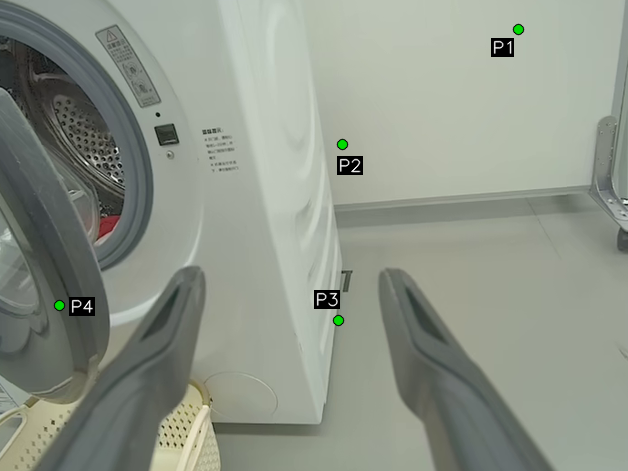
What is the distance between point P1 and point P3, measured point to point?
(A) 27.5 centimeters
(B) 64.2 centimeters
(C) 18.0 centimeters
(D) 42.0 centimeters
(B) 64.2 centimeters

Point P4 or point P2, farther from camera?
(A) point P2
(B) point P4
(A) point P2

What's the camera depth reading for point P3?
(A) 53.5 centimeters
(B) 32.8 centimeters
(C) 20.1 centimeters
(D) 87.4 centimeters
(D) 87.4 centimeters

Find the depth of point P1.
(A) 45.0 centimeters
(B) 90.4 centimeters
(B) 90.4 centimeters

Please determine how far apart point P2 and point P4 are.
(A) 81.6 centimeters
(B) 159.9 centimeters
(A) 81.6 centimeters

